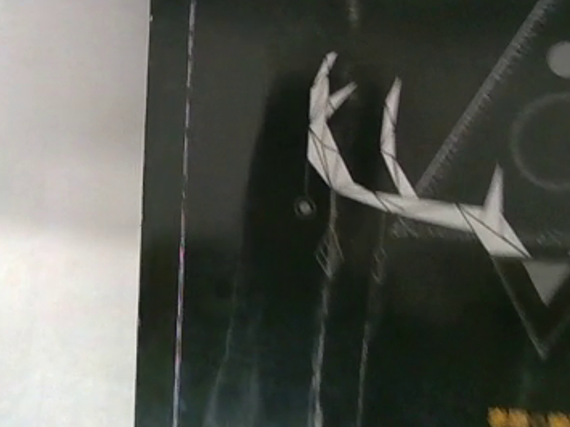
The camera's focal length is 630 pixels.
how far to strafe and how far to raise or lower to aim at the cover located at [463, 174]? Right: 3.4 centimetres, then up: 2.2 centimetres
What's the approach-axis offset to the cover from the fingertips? 3.1 centimetres
